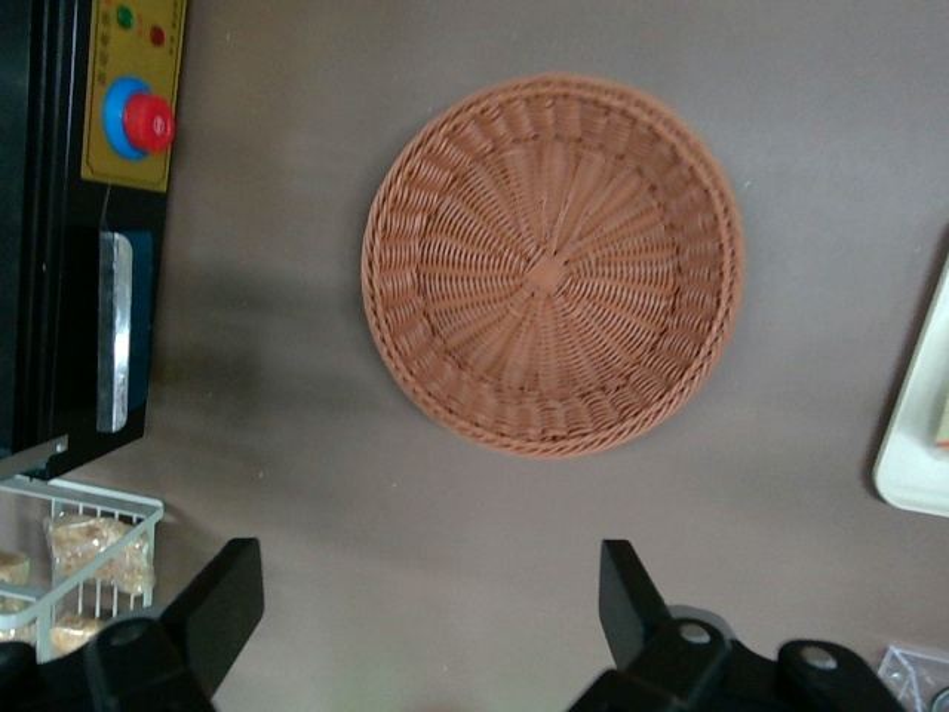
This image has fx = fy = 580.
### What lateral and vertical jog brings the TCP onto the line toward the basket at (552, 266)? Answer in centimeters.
right: 7.6 cm, up: 7.9 cm

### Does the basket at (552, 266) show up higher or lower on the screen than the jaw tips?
higher

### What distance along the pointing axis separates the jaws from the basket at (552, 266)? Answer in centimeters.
roughly 33.9 cm

